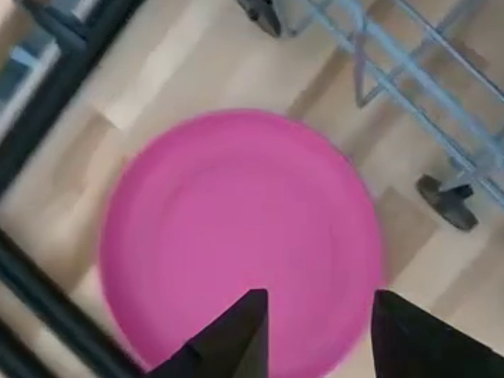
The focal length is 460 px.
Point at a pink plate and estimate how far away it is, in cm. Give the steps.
Location: (232, 217)
Opposite edges: (103, 214), (381, 284)
Span in the image = sqrt((381 - 103)^2 + (284 - 214)^2) = 287 px
True span: about 20.0 cm
Depth = focal length * true span / span in the image = 460 * 20.0 / 287 = 32.1 cm
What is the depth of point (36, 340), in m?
0.35
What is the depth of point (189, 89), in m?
0.33
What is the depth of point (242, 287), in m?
0.32
